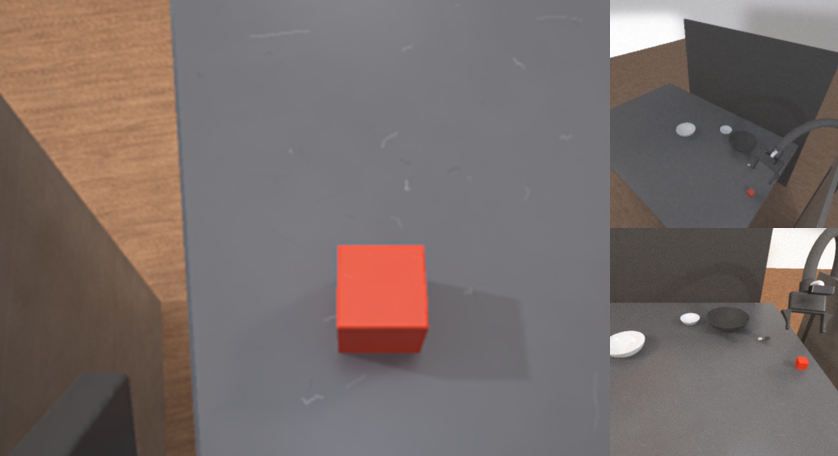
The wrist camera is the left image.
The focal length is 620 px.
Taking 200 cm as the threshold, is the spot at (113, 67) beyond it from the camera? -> No
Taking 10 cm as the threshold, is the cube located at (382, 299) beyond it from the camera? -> Yes
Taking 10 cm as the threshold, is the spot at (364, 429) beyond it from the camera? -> Yes
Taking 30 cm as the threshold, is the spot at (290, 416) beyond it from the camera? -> No
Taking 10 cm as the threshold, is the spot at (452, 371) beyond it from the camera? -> Yes
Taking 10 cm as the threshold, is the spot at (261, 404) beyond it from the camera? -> Yes
